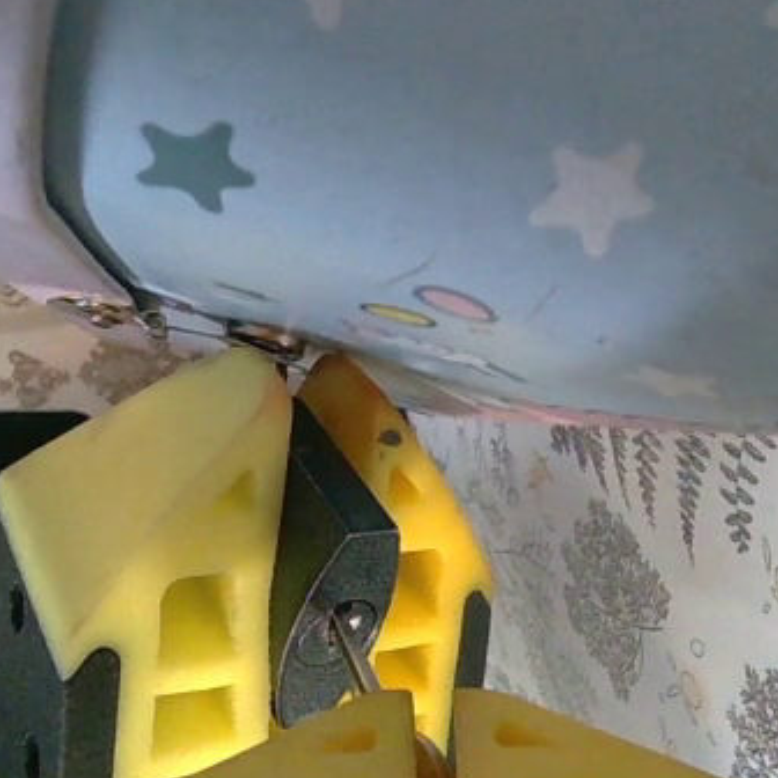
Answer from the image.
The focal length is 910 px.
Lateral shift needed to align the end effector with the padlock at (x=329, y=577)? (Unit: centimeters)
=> Left 1.2 cm
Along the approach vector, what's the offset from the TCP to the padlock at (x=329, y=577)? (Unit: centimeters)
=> Around 1.6 cm
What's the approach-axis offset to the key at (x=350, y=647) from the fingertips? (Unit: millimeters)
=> Around 17 mm
